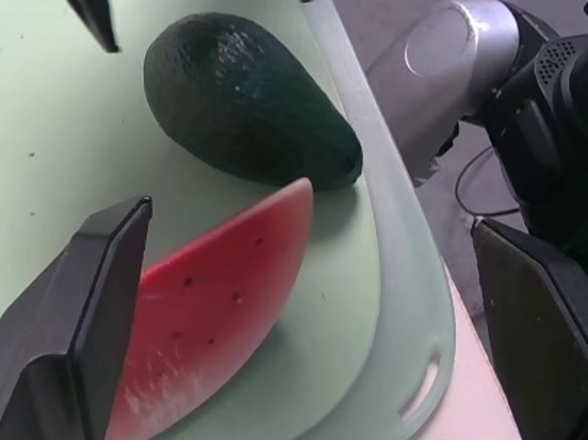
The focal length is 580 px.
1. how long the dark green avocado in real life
around 9.2 centimetres
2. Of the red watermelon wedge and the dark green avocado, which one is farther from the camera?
The dark green avocado is farther.
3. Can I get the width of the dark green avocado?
That'd be about 5.5 centimetres.
